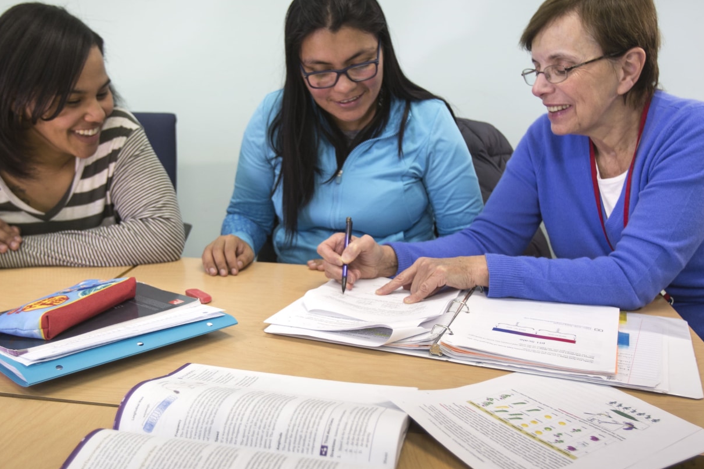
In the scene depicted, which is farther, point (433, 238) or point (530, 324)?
point (433, 238)

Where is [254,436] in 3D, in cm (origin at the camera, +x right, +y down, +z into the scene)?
(-10, 20, 62)

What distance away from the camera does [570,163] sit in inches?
52.6

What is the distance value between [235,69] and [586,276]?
181 cm

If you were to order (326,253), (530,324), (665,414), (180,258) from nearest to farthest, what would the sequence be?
(665,414) < (530,324) < (326,253) < (180,258)

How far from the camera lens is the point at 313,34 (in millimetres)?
1465

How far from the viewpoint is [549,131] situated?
139cm

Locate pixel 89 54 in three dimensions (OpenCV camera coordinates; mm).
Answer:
(-596, -407, 1443)

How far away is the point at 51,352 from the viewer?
79 centimetres

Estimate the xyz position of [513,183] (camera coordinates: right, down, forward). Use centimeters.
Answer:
(36, -11, 144)

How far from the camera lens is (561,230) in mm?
1375

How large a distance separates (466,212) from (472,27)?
3.35 feet

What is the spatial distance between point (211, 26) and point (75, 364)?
1946mm

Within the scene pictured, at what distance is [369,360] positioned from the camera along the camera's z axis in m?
0.88

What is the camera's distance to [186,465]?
55 centimetres

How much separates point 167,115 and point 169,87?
2.19 feet

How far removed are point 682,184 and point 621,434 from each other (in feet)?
1.99

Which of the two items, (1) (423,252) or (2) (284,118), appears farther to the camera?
(2) (284,118)

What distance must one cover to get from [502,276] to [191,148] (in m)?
1.80

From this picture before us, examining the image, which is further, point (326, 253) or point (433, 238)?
point (433, 238)

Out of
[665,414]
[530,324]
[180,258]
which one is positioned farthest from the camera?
[180,258]

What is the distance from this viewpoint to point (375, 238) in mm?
1657

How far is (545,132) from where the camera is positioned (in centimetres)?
139
